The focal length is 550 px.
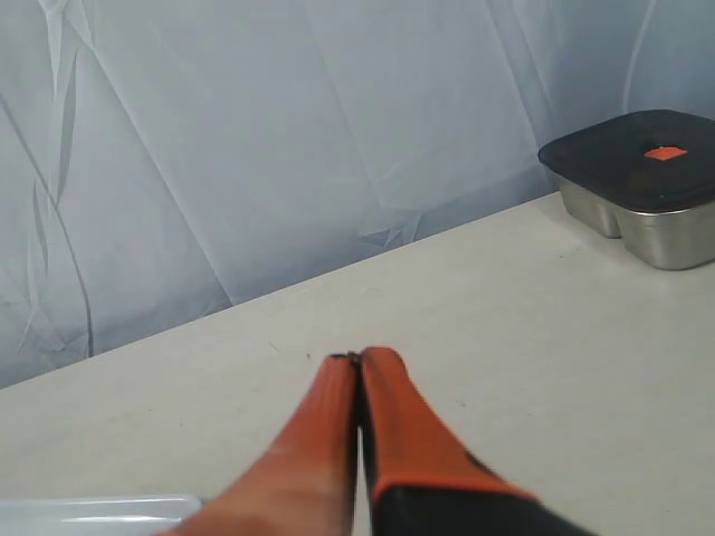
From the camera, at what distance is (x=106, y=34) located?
0.667m

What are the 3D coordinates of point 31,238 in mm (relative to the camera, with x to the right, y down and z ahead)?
(-435, -10, 745)

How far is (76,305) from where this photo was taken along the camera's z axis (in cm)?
77.7

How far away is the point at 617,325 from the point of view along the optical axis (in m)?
0.439

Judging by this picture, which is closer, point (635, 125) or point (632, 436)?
point (632, 436)

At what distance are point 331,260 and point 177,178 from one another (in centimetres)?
23.4

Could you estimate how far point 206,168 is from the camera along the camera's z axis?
724 mm

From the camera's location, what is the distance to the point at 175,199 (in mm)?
735

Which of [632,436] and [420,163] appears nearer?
[632,436]

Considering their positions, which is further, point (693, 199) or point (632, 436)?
point (693, 199)

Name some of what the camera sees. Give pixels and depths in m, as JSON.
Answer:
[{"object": "dark lid", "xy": [641, 184], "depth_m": 0.491}, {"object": "tray", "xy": [101, 511], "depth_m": 0.441}]

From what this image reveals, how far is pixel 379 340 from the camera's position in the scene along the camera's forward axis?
0.531m

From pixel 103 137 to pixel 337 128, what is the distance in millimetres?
299

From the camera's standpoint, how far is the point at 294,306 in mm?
656

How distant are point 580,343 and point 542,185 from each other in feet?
1.251

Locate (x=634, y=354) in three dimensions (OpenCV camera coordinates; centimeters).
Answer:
(20.3, 7.9, 40.7)

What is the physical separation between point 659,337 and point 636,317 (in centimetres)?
3.1

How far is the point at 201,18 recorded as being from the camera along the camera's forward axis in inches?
26.19
